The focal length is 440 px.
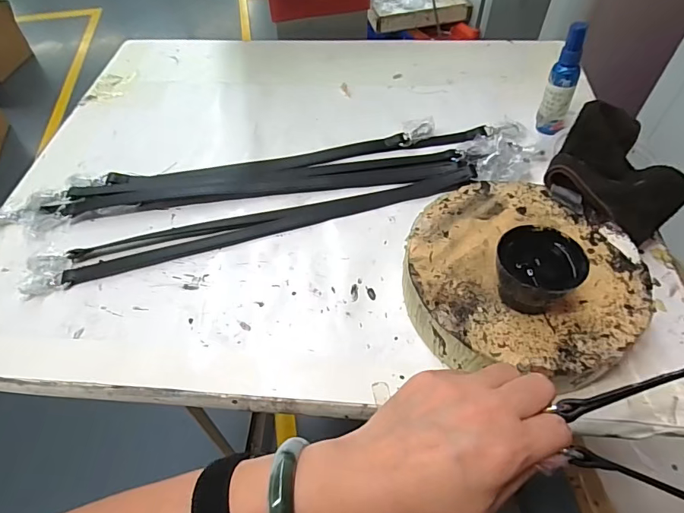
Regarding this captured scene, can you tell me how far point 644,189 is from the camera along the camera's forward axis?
0.413m

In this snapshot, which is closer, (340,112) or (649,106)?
(340,112)

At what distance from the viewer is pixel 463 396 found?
0.242 metres

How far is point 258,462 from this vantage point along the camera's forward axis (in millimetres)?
256

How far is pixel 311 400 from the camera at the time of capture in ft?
1.232

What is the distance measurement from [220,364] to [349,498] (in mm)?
202

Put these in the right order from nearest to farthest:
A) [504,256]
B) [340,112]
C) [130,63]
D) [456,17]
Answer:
[504,256]
[340,112]
[130,63]
[456,17]

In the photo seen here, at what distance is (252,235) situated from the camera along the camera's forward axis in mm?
483

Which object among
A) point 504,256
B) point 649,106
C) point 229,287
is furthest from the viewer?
point 649,106

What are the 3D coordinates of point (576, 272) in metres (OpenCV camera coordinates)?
(0.174, 0.012, 0.329)

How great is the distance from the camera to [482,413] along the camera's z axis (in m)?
0.233

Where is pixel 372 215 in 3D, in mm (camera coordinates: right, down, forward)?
(33, -47, 492)

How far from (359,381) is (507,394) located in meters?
0.162

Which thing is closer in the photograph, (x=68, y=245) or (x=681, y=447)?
(x=68, y=245)

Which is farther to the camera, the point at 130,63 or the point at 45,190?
the point at 130,63

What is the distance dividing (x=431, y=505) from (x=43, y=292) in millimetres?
418

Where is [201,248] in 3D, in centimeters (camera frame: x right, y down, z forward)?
(-15.4, -1.0, 47.4)

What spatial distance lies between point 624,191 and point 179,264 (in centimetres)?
44.6

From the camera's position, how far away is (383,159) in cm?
54.1

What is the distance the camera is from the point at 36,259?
0.450 m

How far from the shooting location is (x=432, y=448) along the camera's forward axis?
230 mm

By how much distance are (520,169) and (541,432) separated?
347 millimetres

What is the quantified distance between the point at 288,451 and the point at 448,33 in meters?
1.819
